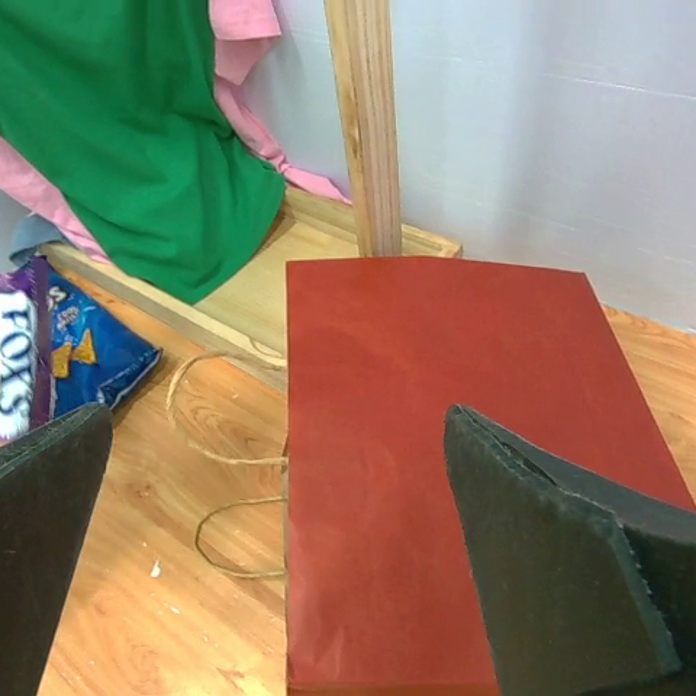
Figure out the distance from the fingertips to the wooden post at <358, 22>. I need it in m. Tell me briefly.
0.300 meters in a straight line.
